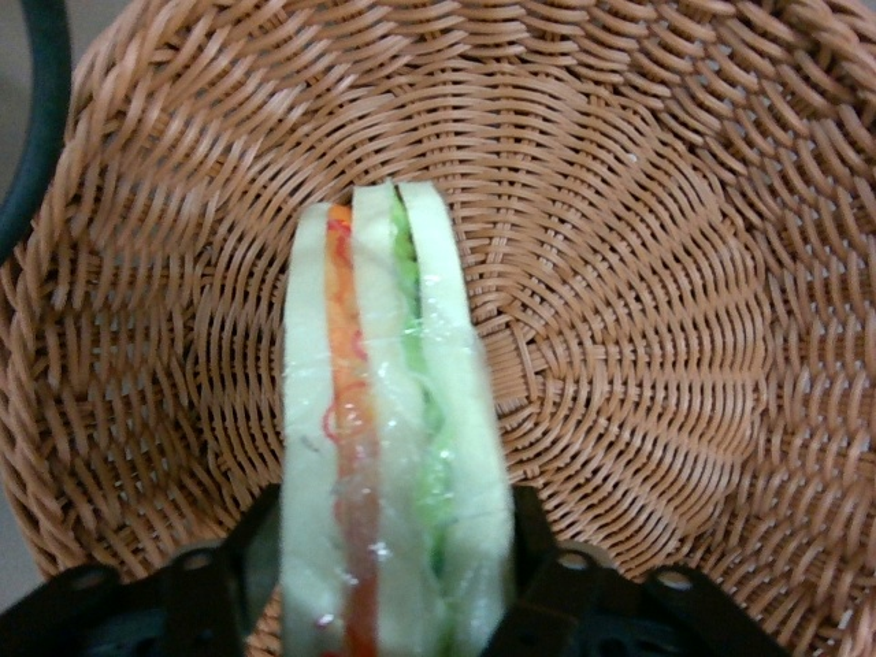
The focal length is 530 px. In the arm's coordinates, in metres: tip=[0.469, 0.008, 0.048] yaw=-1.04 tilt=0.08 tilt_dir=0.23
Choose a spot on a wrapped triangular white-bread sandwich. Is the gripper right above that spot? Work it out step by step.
Wrapped triangular white-bread sandwich: pixel (390, 452)
Where the gripper would land: (402, 505)
Error right in the image ≈ -0.001 m
Error up in the image ≈ 0.028 m
Image right, in the arm's axes = (cos(yaw), sin(yaw)) = (cos(-1.04), sin(-1.04)) = (0.506, -0.862)
Image up, in the arm's axes = (-sin(yaw), cos(yaw)) = (0.862, 0.506)
Move = error right × image right + error up × image up = -0.001 × (0.506, -0.862) + 0.028 × (0.862, 0.506) = (0.024, 0.015) m
New position = tip + move = (0.469, 0.008) + (0.024, 0.015) = (0.493, 0.023) m
Length of the move = √(0.024² + 0.015²) = 0.028 m
Lined up (within 0.02 m)? 0.028 ≥ 0.02, so no
